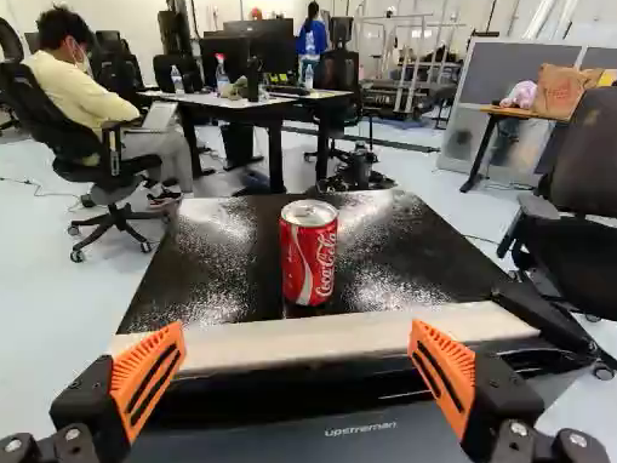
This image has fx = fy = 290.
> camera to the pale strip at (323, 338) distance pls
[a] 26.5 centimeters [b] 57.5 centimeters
[a]
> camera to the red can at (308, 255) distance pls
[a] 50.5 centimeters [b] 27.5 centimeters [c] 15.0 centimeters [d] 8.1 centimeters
[b]
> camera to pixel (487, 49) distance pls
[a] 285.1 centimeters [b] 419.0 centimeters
[a]
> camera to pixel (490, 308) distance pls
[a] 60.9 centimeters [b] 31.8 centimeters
[b]
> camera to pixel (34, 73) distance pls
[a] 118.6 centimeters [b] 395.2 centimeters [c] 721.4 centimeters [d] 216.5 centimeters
[a]
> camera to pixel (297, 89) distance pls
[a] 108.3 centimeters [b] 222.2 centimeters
[b]
